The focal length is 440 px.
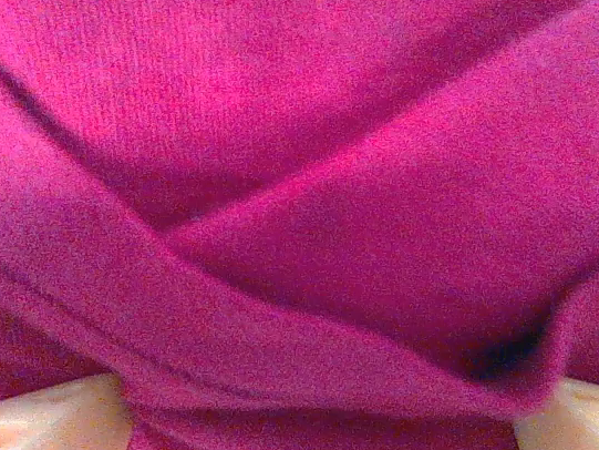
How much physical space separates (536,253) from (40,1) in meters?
0.087

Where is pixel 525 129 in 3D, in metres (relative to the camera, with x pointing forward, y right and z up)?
(0.065, 0.035, 0.015)

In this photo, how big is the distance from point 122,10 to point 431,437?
99 mm

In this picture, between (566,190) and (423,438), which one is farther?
(423,438)

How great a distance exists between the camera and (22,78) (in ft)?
0.221

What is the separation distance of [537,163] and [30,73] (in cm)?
7.9

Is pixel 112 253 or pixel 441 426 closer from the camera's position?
pixel 112 253

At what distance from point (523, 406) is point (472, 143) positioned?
0.046 m

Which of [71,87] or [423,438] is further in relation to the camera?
[423,438]

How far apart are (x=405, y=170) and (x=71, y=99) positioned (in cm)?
5.2

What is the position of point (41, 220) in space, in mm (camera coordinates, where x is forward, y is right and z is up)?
(67, -39, 1)

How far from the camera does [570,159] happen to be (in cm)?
6.6

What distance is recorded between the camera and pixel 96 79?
0.222ft

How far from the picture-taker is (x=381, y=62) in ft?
0.223

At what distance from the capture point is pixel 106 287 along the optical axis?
71 mm

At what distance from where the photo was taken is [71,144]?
0.228ft

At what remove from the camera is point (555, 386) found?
2.93 inches

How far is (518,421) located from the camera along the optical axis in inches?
3.54

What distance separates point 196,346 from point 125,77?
44 millimetres

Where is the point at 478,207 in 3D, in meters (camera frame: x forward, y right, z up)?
(0.068, 0.029, 0.003)

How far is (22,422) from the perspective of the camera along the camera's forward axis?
71mm
